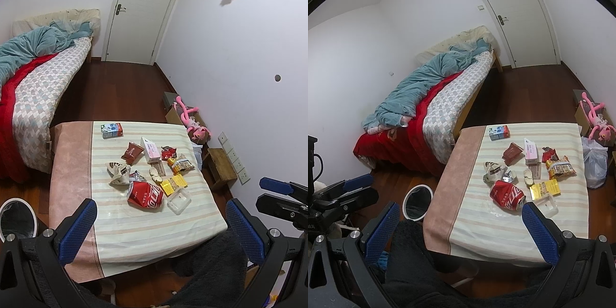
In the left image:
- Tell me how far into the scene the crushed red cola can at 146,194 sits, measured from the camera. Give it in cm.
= 48.2
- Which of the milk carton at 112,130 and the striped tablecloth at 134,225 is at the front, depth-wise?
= striped tablecloth
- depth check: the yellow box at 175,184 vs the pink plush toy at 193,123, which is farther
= pink plush toy
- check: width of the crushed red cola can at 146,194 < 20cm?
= Yes.
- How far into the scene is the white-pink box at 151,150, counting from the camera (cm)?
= 61.9
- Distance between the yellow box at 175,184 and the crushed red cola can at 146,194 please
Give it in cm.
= 14.2
